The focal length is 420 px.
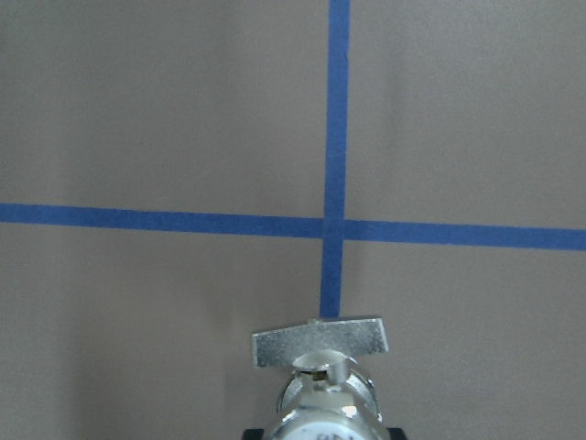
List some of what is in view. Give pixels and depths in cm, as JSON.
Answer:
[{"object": "tape crossing", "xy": [338, 226], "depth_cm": 21.0}, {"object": "ppr valve", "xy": [322, 390], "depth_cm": 16.1}]

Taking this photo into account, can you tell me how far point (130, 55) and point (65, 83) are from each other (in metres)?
0.04

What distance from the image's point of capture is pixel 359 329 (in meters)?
0.17

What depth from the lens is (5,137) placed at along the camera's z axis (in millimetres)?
223

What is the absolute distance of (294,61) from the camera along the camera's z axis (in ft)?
0.68

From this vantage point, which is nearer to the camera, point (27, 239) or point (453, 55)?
point (453, 55)

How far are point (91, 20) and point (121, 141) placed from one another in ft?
0.21

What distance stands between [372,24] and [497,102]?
0.07 metres

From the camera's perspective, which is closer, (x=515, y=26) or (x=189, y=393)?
(x=515, y=26)

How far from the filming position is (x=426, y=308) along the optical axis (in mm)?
208

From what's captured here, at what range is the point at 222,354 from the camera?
0.22 metres

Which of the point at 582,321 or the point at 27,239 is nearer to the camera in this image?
the point at 582,321

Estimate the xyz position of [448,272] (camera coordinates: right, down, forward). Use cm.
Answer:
(7.5, 2.5, 20.6)

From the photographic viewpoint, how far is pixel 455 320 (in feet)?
0.68

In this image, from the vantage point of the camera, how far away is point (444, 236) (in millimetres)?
205

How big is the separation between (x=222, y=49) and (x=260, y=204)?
0.08 m

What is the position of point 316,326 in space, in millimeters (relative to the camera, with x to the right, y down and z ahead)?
(9, 41, 168)

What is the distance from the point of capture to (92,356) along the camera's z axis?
224mm
